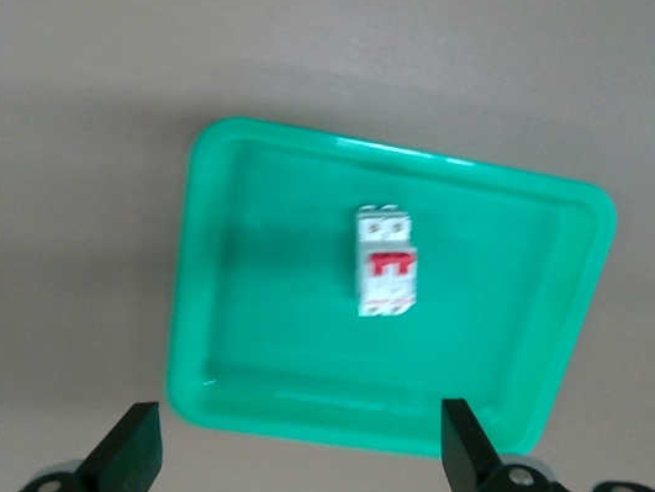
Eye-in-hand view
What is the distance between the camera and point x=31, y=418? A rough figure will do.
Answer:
438 millimetres
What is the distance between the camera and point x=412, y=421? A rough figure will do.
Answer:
439 millimetres
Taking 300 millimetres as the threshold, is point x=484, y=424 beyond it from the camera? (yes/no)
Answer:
Yes
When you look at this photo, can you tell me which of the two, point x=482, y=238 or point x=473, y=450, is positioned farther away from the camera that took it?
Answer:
Point x=482, y=238
